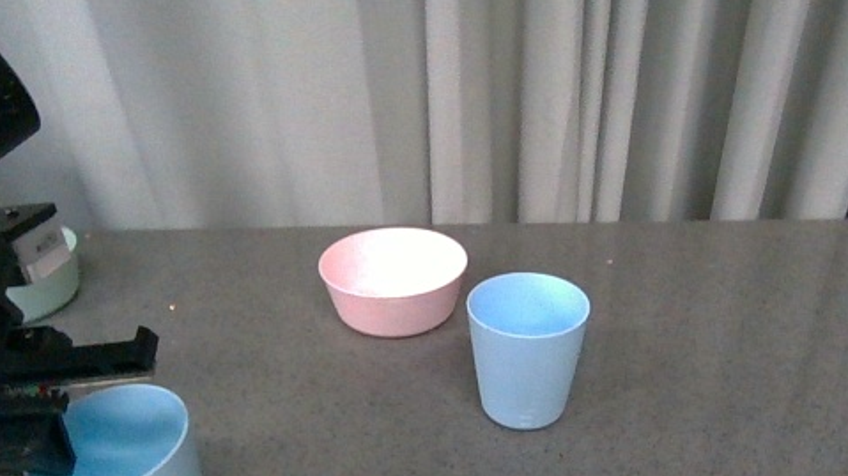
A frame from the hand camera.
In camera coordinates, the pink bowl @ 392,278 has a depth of 630 mm.
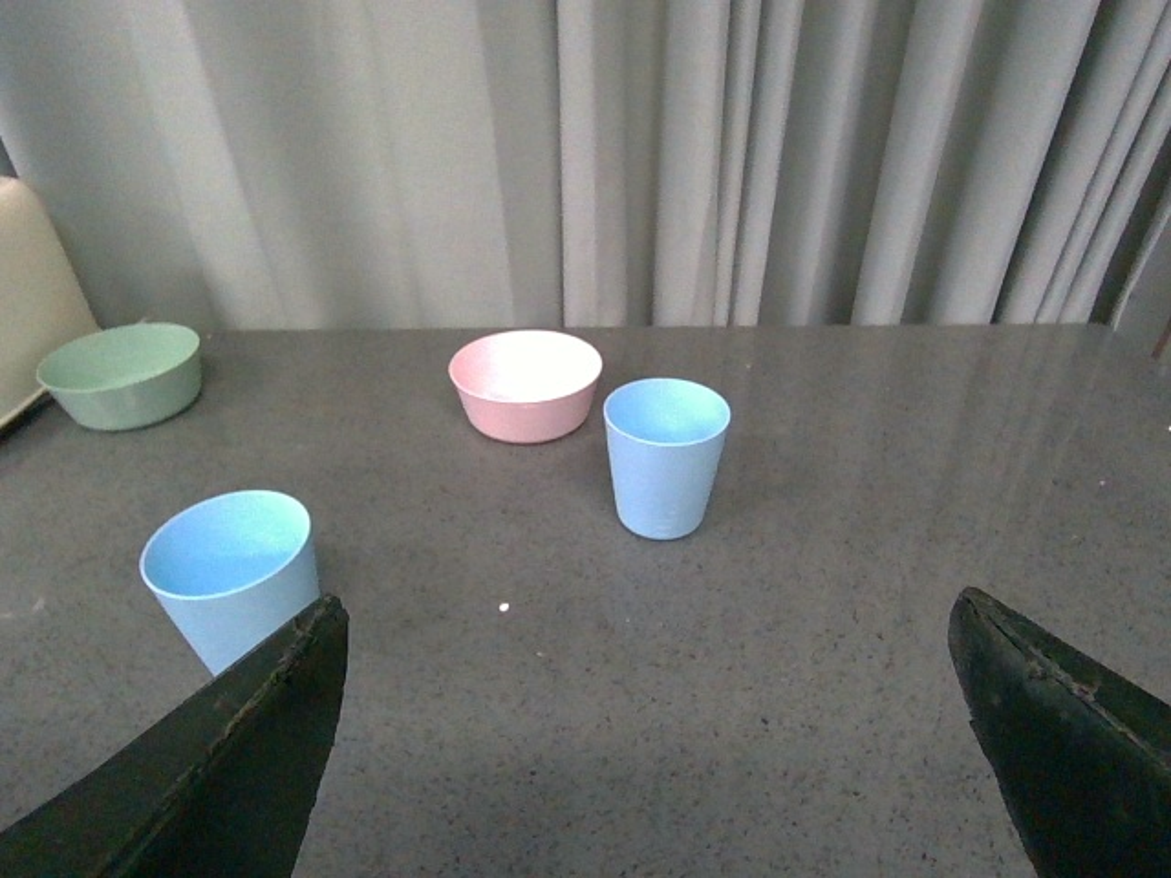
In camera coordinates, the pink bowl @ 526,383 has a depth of 631 mm.
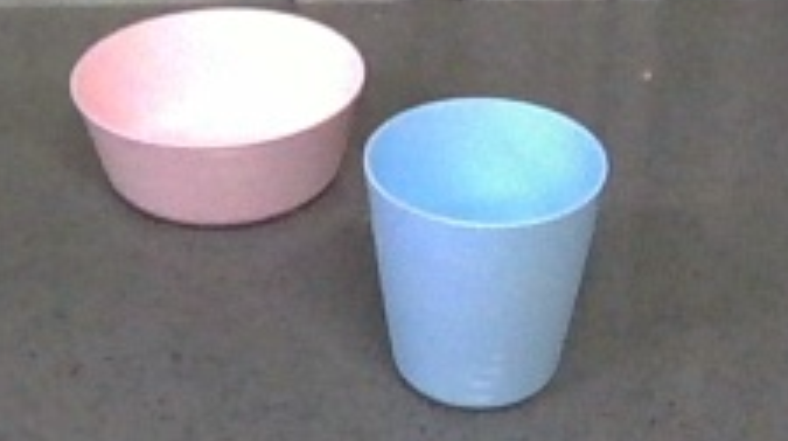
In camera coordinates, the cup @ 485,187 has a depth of 484 mm.
